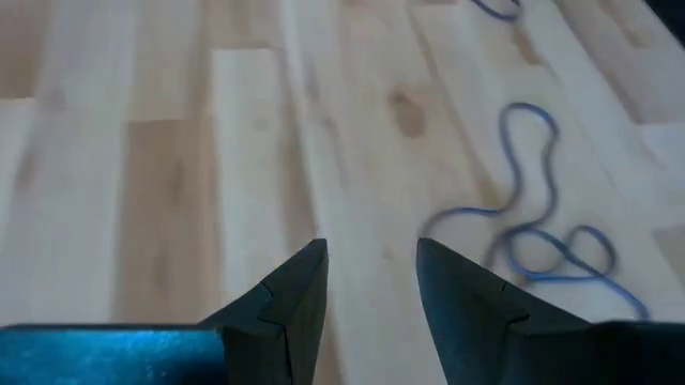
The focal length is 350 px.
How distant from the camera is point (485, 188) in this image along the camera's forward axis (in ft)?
0.617

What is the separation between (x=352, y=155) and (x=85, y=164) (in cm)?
12.9

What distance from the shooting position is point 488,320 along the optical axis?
0.064m

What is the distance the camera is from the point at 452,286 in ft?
0.260

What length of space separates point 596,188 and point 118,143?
0.260m

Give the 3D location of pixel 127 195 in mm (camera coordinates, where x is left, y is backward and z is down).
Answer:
(100, -158, 0)

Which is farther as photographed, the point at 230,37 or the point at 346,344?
the point at 230,37

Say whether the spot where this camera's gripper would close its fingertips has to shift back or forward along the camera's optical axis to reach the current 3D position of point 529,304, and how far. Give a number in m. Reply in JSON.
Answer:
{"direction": "back", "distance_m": 0.045}

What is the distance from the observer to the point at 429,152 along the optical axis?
194 mm

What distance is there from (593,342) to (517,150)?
18.3 centimetres

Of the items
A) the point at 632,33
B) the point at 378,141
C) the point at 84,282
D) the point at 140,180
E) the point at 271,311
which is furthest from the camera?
the point at 632,33

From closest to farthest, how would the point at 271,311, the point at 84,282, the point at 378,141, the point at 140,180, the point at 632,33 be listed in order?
the point at 271,311
the point at 84,282
the point at 140,180
the point at 378,141
the point at 632,33

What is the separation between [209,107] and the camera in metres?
0.186

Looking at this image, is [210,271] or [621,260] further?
[621,260]

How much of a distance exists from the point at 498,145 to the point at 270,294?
6.96 inches

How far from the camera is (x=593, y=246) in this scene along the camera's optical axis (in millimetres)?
181

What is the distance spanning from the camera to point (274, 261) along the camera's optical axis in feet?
0.507

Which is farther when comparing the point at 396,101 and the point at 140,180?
the point at 396,101

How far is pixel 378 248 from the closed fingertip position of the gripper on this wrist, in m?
0.055

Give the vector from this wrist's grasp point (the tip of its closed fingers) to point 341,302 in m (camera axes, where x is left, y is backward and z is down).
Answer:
(0.011, -0.041, 0.027)

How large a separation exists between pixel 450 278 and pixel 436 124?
14.0 centimetres

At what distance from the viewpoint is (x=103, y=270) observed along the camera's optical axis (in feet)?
0.468

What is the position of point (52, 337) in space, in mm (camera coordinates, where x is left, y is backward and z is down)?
(29, -34, 14)

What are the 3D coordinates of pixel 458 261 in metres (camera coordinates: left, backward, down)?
(-0.029, -0.087, 0.017)

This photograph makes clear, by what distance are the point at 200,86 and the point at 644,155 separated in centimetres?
27.3

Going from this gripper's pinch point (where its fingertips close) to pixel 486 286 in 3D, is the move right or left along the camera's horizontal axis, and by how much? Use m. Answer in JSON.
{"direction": "right", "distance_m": 0.020}

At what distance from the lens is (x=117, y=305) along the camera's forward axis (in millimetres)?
137
